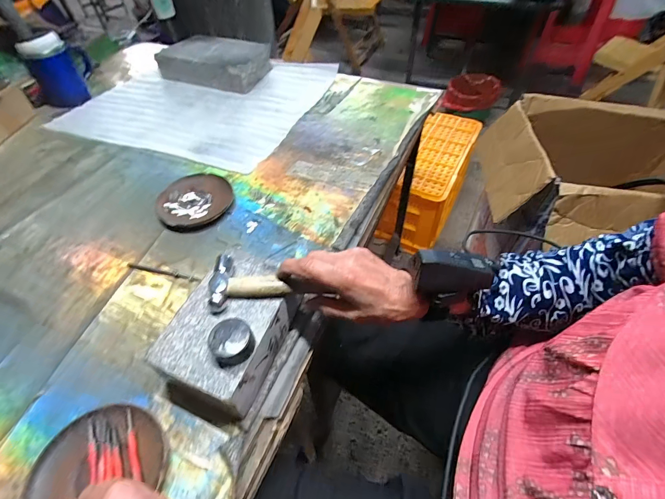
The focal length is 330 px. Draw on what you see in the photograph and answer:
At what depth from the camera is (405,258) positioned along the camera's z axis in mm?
1168

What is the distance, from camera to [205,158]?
601 millimetres

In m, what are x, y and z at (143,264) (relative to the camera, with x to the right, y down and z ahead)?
(-0.258, 0.021, 0.454)

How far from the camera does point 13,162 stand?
2.014 ft

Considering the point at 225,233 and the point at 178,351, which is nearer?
the point at 178,351

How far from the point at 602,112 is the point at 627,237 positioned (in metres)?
0.422

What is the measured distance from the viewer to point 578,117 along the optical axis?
1.931 feet

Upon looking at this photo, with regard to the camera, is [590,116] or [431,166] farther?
[431,166]

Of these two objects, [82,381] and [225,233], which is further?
[225,233]

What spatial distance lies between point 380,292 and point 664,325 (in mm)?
185

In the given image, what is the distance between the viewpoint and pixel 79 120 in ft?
2.322

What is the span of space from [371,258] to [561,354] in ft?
0.552

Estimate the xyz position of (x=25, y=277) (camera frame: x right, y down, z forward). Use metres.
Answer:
(-0.416, 0.039, 0.452)

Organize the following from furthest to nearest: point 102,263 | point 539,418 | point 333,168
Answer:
point 333,168 > point 102,263 > point 539,418

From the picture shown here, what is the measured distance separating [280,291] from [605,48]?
2.040 meters

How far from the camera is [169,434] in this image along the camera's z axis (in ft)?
1.050

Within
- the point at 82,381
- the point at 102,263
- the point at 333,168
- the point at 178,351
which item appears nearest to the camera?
the point at 178,351

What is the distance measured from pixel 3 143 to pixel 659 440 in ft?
3.199

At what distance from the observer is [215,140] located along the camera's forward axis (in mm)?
638

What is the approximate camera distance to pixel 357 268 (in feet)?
1.019

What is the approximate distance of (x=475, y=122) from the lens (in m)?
1.197

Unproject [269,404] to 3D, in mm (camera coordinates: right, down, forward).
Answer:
(-64, 158, 340)
